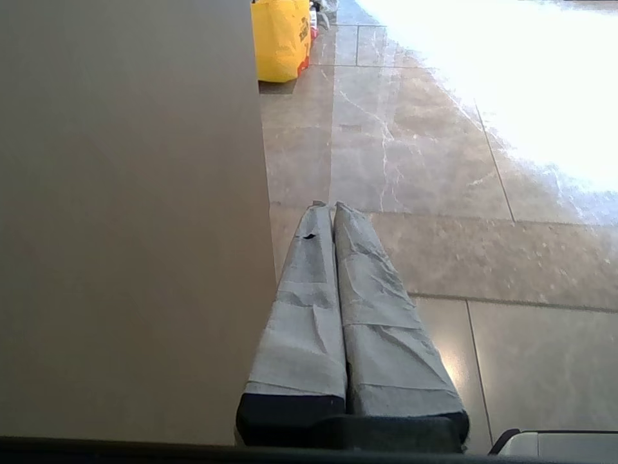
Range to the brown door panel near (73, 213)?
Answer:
19.8 cm from the camera.
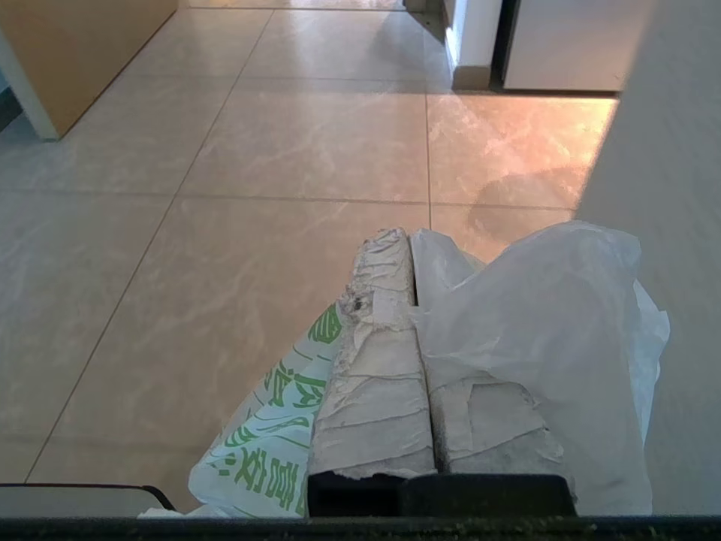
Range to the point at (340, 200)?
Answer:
116.7 cm from the camera.
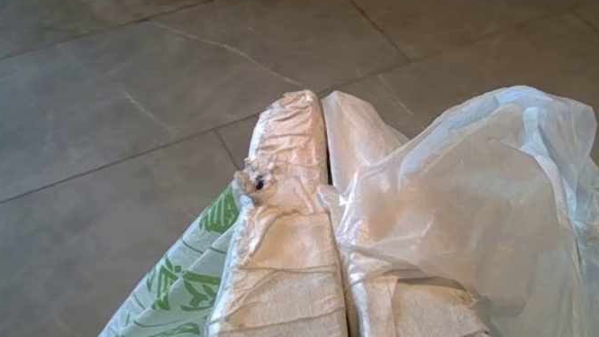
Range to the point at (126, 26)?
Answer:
120.9 cm from the camera.
